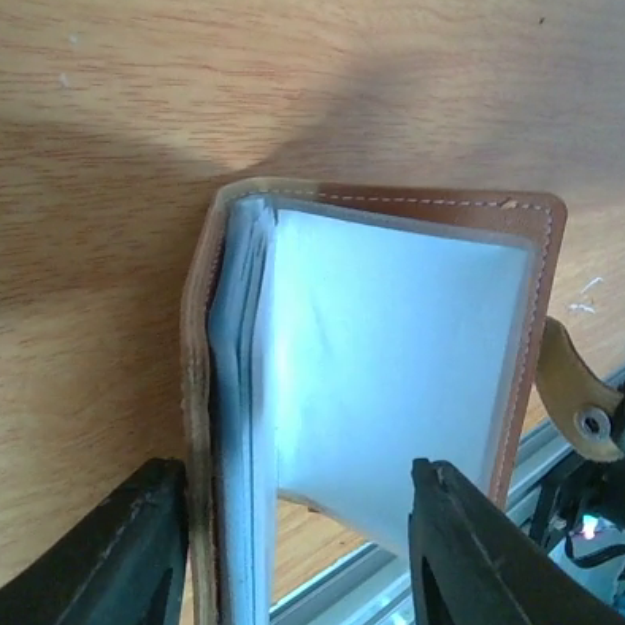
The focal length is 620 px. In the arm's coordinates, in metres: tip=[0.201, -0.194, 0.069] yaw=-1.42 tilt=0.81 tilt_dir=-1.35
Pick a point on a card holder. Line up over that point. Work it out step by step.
Card holder: at (389, 302)
Going straight down, the gripper lands at: (259, 465)
Error right in the image ~ 0.047 m
Error up in the image ~ 0.010 m
Image right, in the arm's axes = (cos(yaw), sin(yaw)) = (cos(-1.42), sin(-1.42)) = (0.150, -0.989)
Image up, in the arm's axes = (-sin(yaw), cos(yaw)) = (0.989, 0.150)
Move = error right * image right + error up * image up = 0.047 * (0.150, -0.989) + 0.010 * (0.989, 0.150) = (0.017, -0.045) m
New position = tip + move = (0.201, -0.194) + (0.017, -0.045) = (0.218, -0.239) m
Length of the move = sqrt(0.017**2 + (-0.045)**2) = 0.048 m
Lined up before moving (within 0.02 m)? 0.048 >= 0.02, so no
